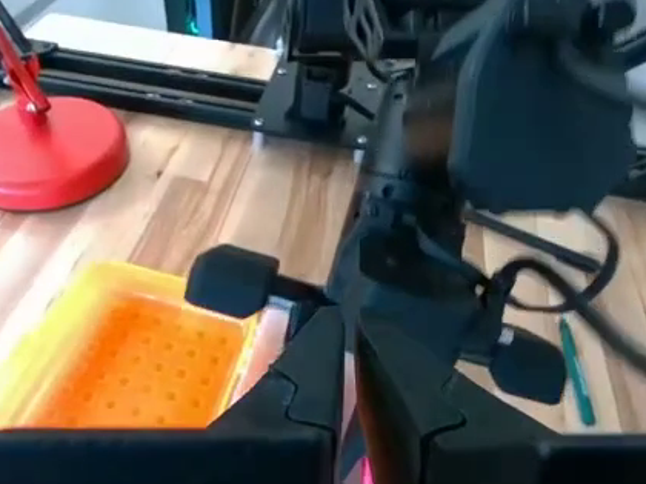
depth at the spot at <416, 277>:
19.3 cm.
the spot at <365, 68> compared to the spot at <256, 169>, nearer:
The spot at <256, 169>.
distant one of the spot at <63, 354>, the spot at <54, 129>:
The spot at <54, 129>.
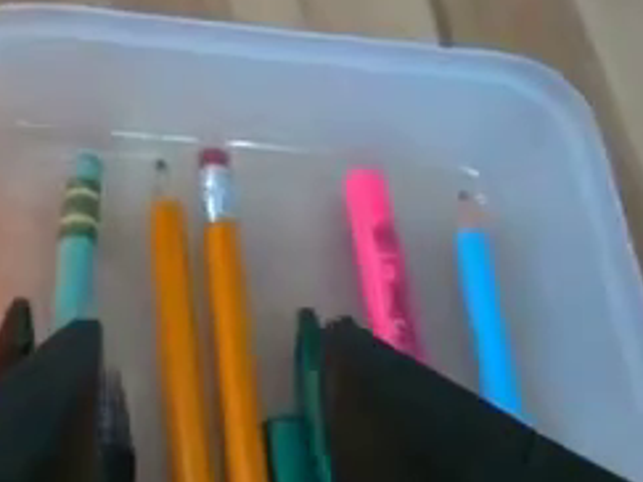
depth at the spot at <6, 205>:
17.8 cm.
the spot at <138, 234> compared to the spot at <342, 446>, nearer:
The spot at <342, 446>.
